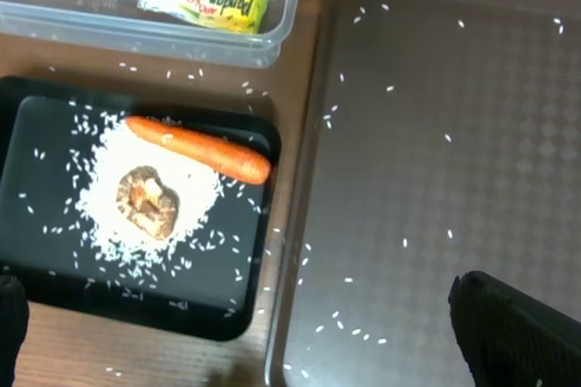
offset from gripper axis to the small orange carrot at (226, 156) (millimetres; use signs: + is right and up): [-12, -112]
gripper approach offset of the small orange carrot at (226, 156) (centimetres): 27
